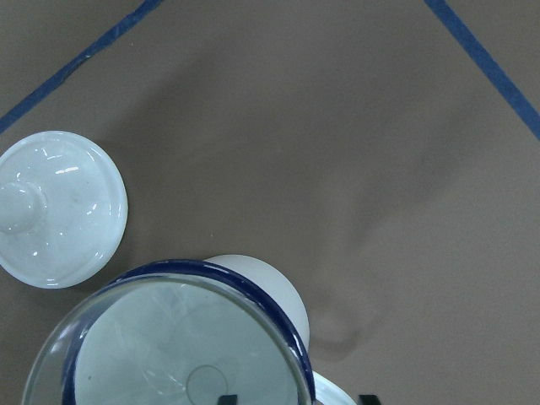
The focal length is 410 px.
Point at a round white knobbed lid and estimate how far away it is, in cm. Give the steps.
Position in the image: (60, 211)
Endpoints: (64, 132), (64, 288)
Span in the image = 288 - 132 = 156 px
Actual span ~ 9.9 cm
Distance from the camera = focal length * actual span / span in the image = 410 * 9.9 / 156 = 26.0 cm
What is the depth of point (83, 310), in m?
0.17
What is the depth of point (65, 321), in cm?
17.0
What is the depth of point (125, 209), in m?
0.26
